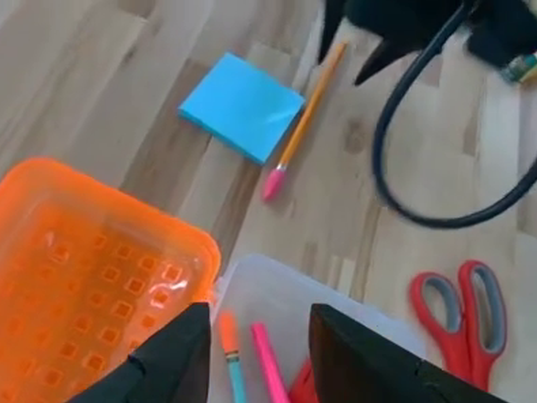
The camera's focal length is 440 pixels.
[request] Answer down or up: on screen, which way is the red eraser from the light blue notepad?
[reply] down
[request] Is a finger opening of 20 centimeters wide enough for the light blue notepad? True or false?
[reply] true
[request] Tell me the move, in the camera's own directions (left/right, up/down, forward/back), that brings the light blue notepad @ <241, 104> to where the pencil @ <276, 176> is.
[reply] right: 2.6 centimeters, down: 6.1 centimeters, back: 2.0 centimeters
